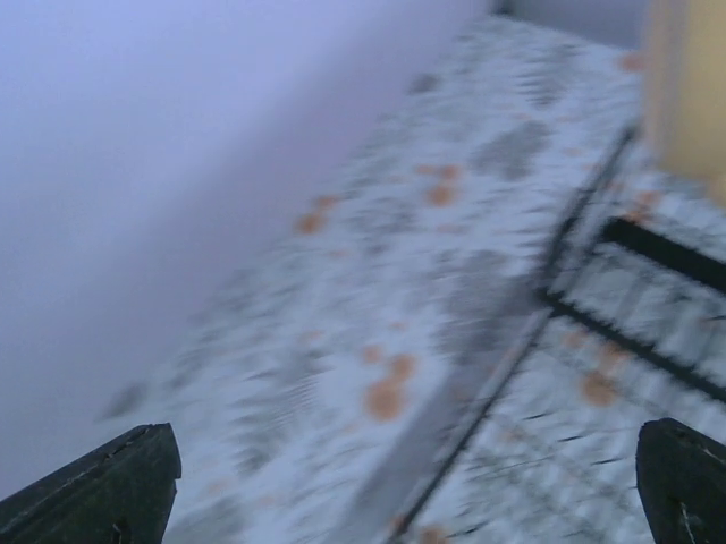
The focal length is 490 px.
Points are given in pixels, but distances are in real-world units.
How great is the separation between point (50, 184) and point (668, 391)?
59.7cm

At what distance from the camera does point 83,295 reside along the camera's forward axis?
1.630ft

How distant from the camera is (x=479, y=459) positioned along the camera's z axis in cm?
47.6

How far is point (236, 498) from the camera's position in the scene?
510 millimetres

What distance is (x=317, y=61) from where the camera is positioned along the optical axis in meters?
0.59

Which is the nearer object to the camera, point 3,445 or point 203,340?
point 3,445

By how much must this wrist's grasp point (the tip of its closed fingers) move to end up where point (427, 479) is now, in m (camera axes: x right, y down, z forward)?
(0.055, 0.170, 0.383)

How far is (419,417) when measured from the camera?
51.0 centimetres

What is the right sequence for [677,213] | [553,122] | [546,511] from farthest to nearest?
[553,122] → [677,213] → [546,511]

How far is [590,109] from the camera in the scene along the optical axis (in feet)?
2.20

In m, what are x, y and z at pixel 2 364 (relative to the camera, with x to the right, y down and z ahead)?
(-0.328, 0.084, 0.467)

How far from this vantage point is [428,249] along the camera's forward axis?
60.9 centimetres

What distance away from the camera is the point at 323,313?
0.60m

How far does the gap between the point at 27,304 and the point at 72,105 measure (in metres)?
0.18

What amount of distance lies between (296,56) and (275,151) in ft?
0.37

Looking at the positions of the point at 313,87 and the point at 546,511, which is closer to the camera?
the point at 546,511

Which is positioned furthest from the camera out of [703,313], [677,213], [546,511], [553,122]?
[553,122]

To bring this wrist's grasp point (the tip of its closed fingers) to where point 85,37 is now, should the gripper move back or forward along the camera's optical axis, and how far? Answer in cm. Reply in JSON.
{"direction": "forward", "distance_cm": 29.3}

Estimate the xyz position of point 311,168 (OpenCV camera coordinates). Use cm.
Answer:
(-6.9, -14.2, 67.7)

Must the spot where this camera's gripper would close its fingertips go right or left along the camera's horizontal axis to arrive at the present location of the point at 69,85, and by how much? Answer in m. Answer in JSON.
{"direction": "left", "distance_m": 0.237}

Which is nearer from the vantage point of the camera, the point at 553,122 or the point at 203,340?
the point at 203,340

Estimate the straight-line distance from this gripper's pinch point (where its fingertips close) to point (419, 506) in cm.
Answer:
42.2

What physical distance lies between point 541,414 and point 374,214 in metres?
0.32

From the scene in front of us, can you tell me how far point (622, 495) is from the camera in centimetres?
43.2

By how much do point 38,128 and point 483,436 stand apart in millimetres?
473

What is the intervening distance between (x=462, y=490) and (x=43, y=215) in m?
0.45

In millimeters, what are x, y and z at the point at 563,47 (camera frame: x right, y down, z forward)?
(314, -352, 744)
